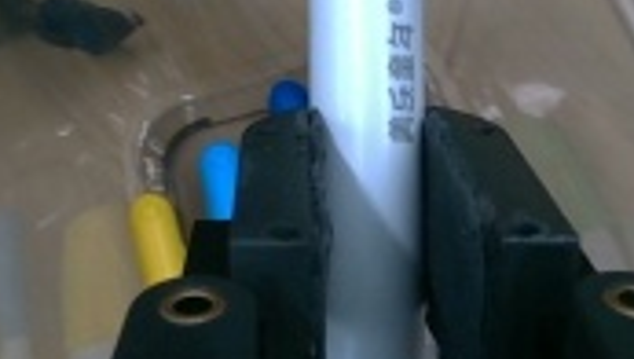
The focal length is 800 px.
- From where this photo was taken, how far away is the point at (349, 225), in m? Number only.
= 0.096
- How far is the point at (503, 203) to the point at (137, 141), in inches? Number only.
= 9.7
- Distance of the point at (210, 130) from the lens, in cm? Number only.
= 30.6
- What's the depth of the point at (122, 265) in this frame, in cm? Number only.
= 29.2
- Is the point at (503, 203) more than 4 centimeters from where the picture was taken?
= Yes
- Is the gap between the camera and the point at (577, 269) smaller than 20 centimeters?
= Yes
